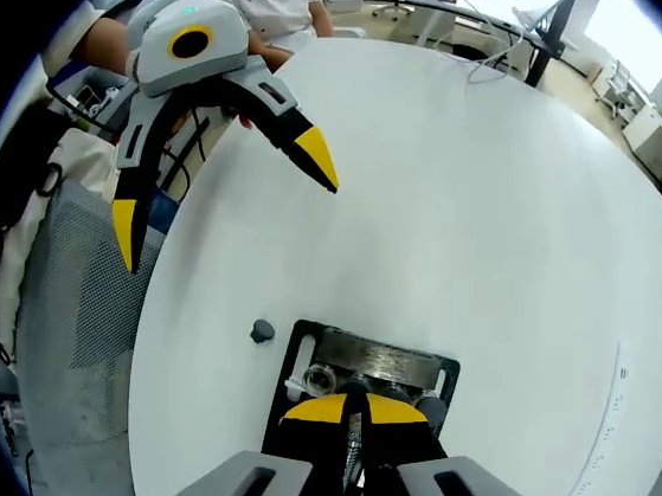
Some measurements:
Between the surface at (191,154) and the surface at (227,256), what's the distance? Give it in inches. Number only. Answer: 54.4
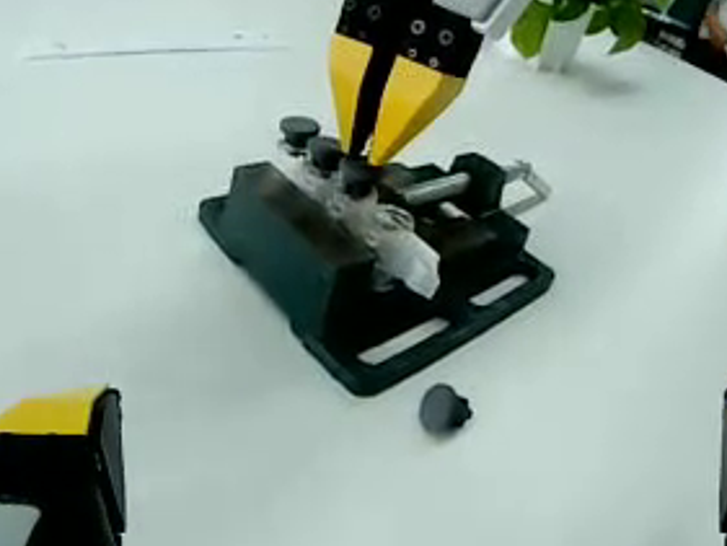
Between the surface at (443,459) and the surface at (661,179), what's the distance? Give it in inches. Number only. Answer: 17.2
